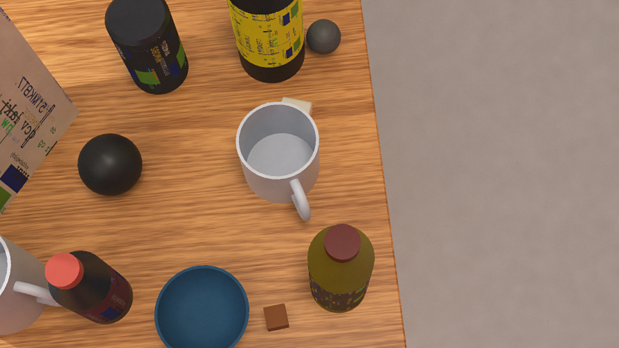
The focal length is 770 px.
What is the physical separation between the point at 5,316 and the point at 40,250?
0.10 metres

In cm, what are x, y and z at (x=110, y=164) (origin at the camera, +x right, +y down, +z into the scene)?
(-20.3, -0.9, 78.0)

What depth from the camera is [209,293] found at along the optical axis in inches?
31.30

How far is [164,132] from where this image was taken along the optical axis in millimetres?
859

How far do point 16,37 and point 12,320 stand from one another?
10.82 inches

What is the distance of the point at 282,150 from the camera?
84.5 centimetres

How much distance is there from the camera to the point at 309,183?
81.0cm

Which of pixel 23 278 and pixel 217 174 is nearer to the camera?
pixel 23 278

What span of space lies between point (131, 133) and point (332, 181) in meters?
0.23

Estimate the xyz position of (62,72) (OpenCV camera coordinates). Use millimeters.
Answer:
(-286, -118, 886)

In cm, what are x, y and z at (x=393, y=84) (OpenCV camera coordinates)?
(17.2, -18.3, 156.6)

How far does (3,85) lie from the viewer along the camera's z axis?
2.344 ft

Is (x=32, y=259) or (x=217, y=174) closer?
(x=32, y=259)

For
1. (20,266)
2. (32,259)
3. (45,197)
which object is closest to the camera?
(20,266)

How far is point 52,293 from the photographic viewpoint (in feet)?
2.28

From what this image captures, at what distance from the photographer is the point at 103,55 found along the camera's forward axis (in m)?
0.89

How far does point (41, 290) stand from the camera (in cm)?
71.4

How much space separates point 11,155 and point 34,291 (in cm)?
15.8

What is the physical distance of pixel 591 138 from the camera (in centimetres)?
152.0

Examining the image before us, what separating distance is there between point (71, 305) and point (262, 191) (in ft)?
0.73

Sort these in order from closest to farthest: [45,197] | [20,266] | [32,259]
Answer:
1. [20,266]
2. [32,259]
3. [45,197]

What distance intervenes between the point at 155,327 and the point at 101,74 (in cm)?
30.1

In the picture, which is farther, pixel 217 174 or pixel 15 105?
pixel 217 174
